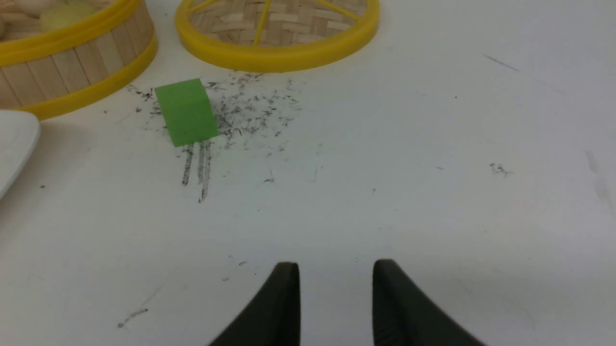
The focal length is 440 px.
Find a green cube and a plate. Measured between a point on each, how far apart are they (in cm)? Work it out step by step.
Green cube: pixel (185, 105), depth ≈ 31.7 cm
Plate: pixel (20, 126), depth ≈ 32.2 cm
Offset in the image plane ≈ 12.4 cm
Depth offset = 32.2 − 31.7 = 0.5 cm
Distance = √(offset in the image plane² + depth offset²) = √(12.4² + 0.5²) = 12.4 cm
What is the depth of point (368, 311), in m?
0.23
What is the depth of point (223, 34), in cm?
42.5
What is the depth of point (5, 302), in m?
0.24
